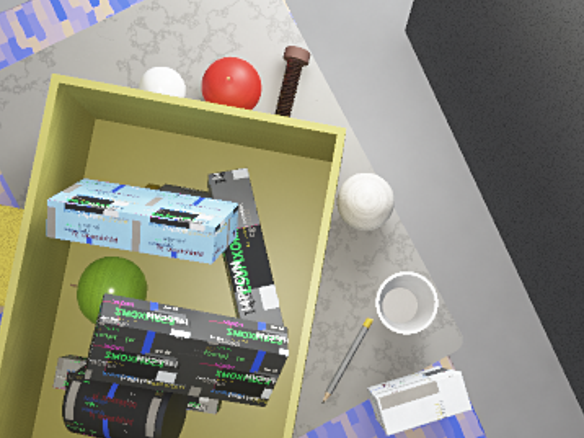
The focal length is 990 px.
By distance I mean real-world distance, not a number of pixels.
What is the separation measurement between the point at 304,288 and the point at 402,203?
941 mm

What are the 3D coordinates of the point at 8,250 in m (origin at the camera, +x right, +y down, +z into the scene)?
(-0.317, 0.037, 1.155)

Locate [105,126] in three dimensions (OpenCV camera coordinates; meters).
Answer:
(-0.217, -0.107, 1.196)

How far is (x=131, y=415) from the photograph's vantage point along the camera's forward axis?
3.349 ft

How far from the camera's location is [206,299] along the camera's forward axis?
1169mm

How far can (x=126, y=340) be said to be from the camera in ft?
3.16

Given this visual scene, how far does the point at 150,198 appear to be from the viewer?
3.402 ft

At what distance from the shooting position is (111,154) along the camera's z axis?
1.19 m

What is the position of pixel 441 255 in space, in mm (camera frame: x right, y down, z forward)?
(314, 77, 2061)

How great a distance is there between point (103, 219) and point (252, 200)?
16.5cm

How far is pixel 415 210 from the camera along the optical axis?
6.804 feet

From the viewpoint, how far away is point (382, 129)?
2096 millimetres

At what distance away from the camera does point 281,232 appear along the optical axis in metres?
1.18

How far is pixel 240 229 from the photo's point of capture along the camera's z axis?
106.6 cm
